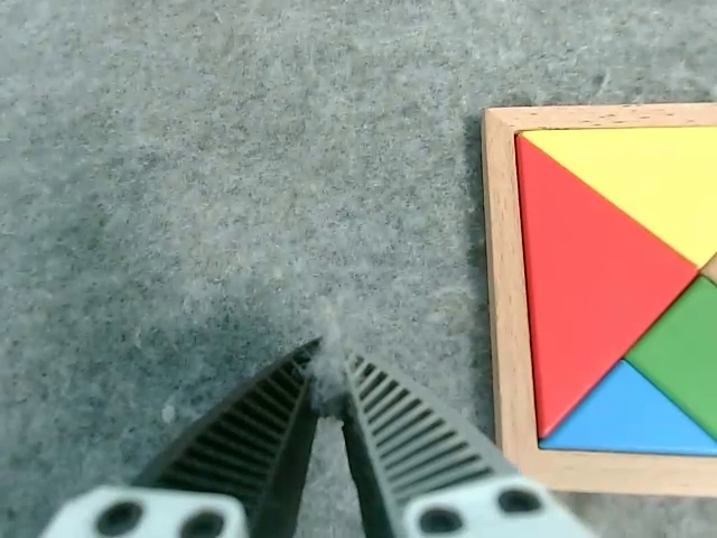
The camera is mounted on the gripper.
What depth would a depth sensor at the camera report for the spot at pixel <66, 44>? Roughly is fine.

23 cm.

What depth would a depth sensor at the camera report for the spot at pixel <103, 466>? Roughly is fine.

16 cm.

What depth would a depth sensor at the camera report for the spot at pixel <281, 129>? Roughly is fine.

20 cm.

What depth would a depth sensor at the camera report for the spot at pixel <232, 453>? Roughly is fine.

9 cm.

